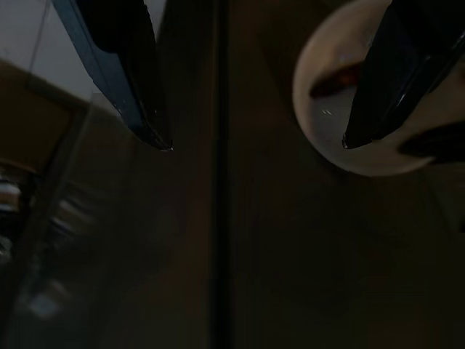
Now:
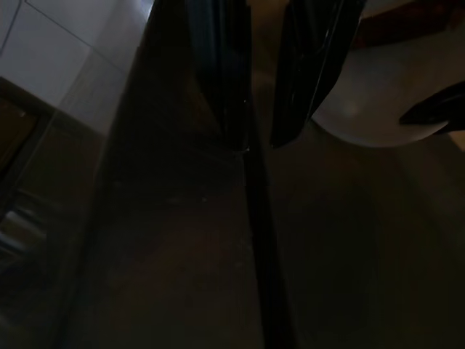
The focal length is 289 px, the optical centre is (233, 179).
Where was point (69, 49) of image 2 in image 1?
hidden
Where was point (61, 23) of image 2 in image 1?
hidden
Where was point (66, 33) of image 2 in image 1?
hidden
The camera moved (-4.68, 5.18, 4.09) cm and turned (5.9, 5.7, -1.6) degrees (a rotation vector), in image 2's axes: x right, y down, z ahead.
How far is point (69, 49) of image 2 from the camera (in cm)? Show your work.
Same point in image 1: hidden, so can't triangulate
Estimated depth ≈ 75.4 cm
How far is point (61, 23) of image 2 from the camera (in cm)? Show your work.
Same point in image 1: hidden, so can't triangulate
Estimated depth ≈ 70.9 cm
